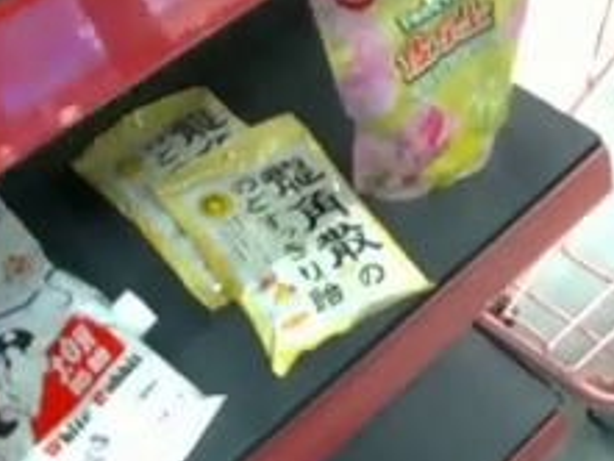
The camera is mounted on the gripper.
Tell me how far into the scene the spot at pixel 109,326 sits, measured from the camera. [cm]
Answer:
The spot at pixel 109,326 sits about 60.7 cm away.
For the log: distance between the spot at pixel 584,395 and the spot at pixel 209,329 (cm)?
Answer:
I'd say 54.5 cm.
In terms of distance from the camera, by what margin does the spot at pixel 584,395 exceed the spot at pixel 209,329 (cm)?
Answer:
About 38.3 cm.
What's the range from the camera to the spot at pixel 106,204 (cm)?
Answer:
Close to 71.5 cm.
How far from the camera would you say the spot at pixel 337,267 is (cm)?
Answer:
65.7 cm, roughly.
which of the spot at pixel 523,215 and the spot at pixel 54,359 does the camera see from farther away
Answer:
the spot at pixel 523,215
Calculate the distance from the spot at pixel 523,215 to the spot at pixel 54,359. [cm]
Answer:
Estimated: 36.8 cm.
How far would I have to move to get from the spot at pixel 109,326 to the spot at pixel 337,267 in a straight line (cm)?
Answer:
Looks like 16.6 cm.
